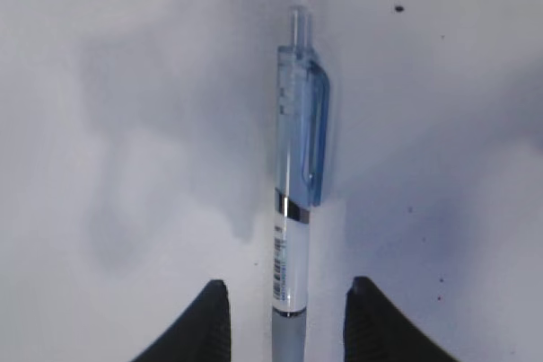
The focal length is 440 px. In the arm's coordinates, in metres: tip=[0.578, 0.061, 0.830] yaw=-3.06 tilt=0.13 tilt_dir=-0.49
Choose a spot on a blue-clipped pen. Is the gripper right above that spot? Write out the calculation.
Blue-clipped pen: at (292, 225)
Going straight down, the gripper lands at: (290, 255)
Error right in the picture: about 0.000 m
Error up in the picture: about 0.010 m
Picture right, in the arm's axes = (cos(yaw), sin(yaw)) = (cos(-3.06), sin(-3.06)) = (-0.997, -0.082)
Picture up, in the arm's axes = (-sin(yaw), cos(yaw)) = (0.082, -0.997)
Move = error right * picture right + error up * picture up = 0.000 * (-0.997, -0.082) + 0.010 * (0.082, -0.997) = (0.001, -0.010) m
Target = tip + move = (0.578, 0.061) + (0.001, -0.010) = (0.579, 0.051) m
Distance to move = sqrt(0.001^2 + (-0.010)^2) = 0.010 m
Lined up (within 0.02 m)? 0.010 < 0.02, so yes
